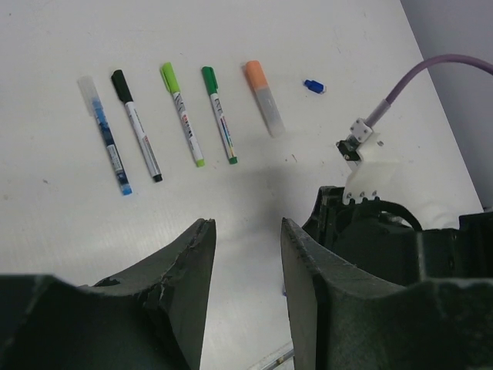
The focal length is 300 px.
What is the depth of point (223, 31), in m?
0.452
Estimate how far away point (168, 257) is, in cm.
9.3
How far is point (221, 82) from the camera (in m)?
0.430
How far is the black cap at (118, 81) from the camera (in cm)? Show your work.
Physical span ≈ 4.0 cm
Edges: (115, 71), (126, 102)
Apparent span = √((126 - 115)² + (102 - 71)²) = 33 px
Depth = focal length × physical span / apparent span = 300 × 4.0 / 33 = 36.4 cm
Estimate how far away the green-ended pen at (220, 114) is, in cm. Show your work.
Physical span ≈ 14.0 cm
Edges: (206, 66), (234, 163)
Apparent span = √((234 - 206)² + (163 - 66)²) = 101 px
Depth = focal length × physical span / apparent span = 300 × 14.0 / 101 = 41.6 cm
